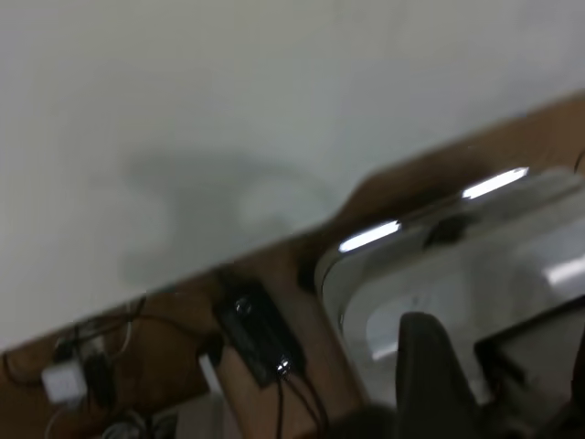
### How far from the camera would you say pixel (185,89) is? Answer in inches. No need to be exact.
approximately 17 in

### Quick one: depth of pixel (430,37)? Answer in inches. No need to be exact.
approximately 18 in

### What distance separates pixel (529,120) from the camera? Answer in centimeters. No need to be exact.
approximately 63 cm

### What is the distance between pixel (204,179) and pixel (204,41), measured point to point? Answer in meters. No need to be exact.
approximately 0.11 m

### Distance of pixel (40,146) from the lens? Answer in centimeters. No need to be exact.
approximately 43 cm

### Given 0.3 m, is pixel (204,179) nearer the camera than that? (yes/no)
no

